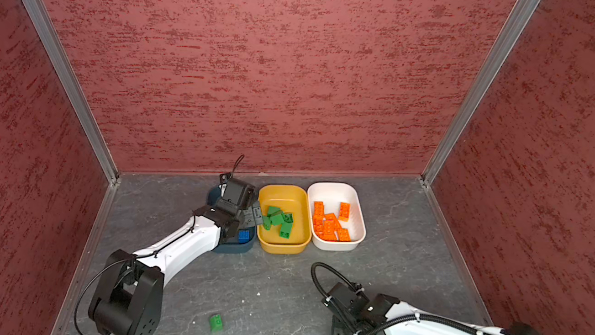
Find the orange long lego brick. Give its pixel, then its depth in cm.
(342, 235), 104.6 cm
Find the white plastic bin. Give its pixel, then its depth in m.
(333, 194), 1.125 m
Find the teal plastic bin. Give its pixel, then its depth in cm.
(234, 240), 102.0 cm
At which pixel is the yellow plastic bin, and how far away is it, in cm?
(292, 199), 113.9 cm
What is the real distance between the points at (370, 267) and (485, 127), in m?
0.54
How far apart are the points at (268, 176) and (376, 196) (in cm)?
39.9
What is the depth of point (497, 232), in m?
0.93
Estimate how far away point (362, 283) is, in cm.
97.1
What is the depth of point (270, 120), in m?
1.08
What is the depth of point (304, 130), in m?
1.10
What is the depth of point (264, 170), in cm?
126.6
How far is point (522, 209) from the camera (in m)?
0.83
